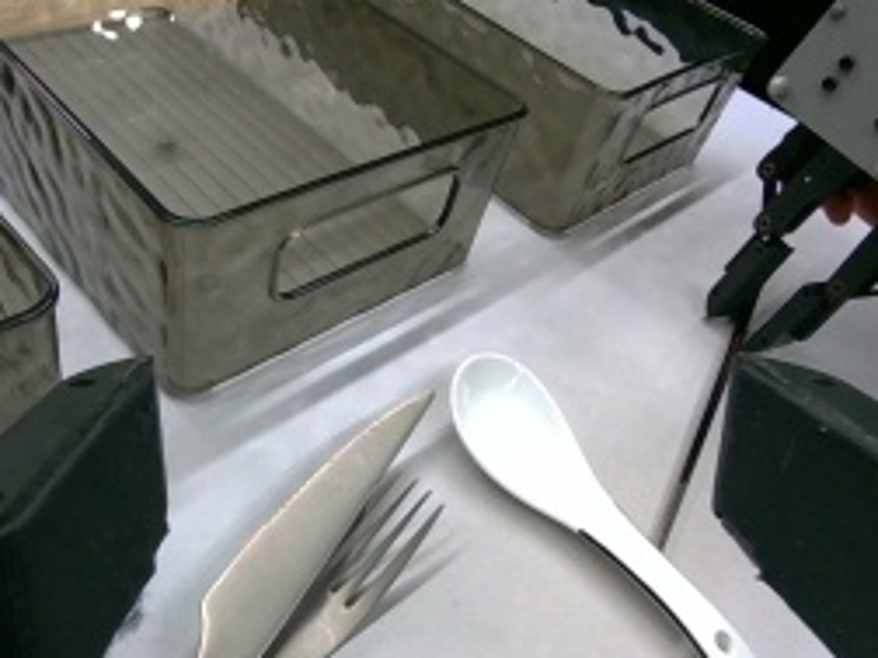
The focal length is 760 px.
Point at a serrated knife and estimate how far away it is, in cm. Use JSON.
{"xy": [256, 593], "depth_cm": 19.7}
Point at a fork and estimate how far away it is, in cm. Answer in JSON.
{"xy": [329, 617], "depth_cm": 21.2}
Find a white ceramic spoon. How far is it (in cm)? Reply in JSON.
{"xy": [513, 429], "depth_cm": 26.0}
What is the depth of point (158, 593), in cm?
20.9
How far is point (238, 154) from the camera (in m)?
0.354
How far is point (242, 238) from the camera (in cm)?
21.5
